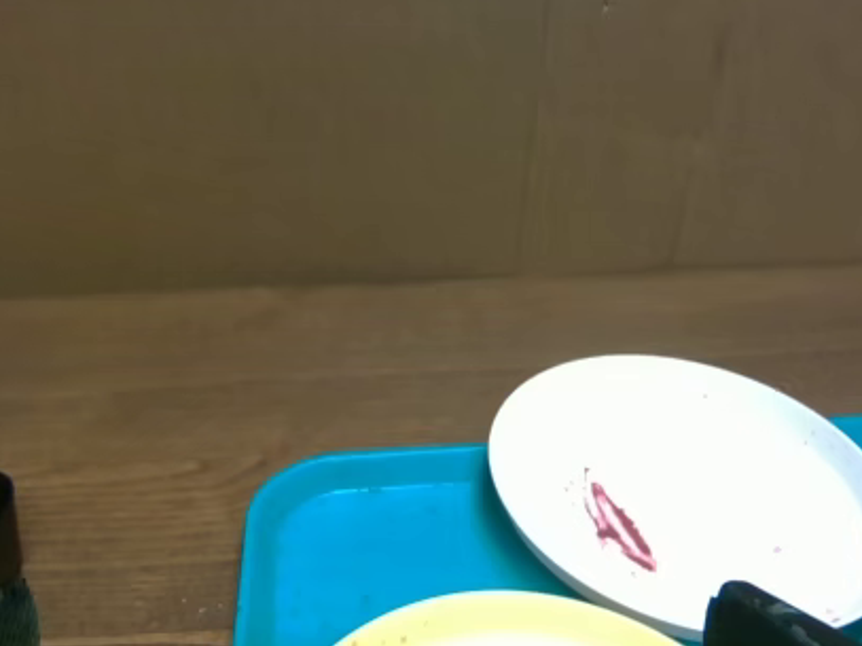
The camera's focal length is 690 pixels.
Compared with the white plate at <752, 494>, the jaws are further to the left in the image.
Moving the white plate at <752, 494> over to the tray at <380, 532> requires a horizontal shift in the frame to the left.
